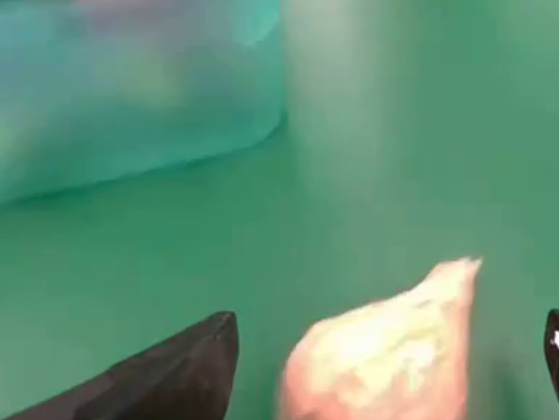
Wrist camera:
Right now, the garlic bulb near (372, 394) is 1.4 cm from the gripper tips.
